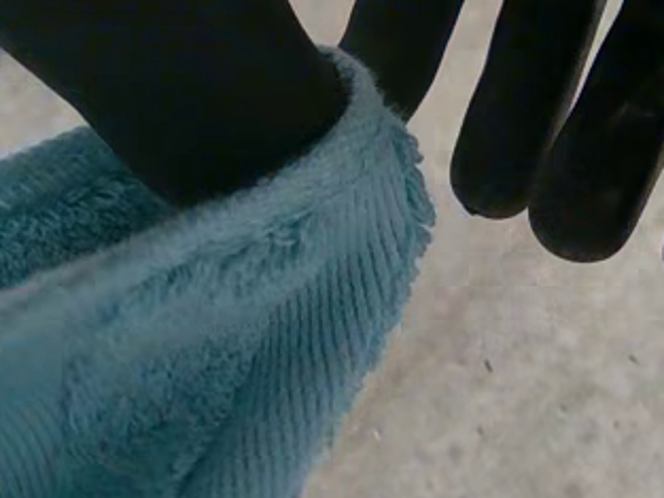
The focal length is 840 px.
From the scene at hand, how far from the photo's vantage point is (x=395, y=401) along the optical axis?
0.734 metres

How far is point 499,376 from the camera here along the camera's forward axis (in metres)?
0.709

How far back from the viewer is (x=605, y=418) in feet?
2.194

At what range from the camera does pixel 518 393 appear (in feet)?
2.295

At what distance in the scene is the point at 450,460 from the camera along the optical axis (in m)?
0.703

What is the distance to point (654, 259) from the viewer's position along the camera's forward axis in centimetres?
69.2

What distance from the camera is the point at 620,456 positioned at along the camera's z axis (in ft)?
2.153
